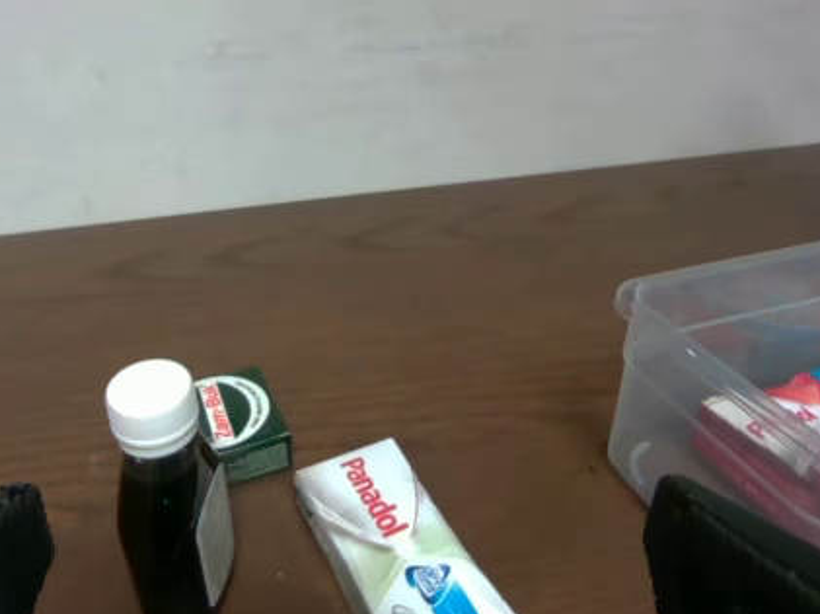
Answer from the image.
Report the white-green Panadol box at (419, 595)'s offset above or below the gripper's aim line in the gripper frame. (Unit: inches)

down by 5.1 in

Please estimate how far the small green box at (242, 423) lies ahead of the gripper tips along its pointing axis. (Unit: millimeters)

186 mm

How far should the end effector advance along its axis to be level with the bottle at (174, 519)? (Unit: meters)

0.091 m

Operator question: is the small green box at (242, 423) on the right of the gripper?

nope

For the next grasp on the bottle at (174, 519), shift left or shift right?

left

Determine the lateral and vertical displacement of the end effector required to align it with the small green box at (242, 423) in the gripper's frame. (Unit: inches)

left by 1.8 in, down by 5.1 in

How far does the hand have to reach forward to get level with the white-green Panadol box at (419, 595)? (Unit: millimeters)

87 mm

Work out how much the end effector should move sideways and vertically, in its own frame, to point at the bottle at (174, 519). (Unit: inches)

left by 2.1 in, down by 3.8 in

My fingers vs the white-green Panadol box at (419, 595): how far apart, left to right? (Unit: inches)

right by 1.3 in

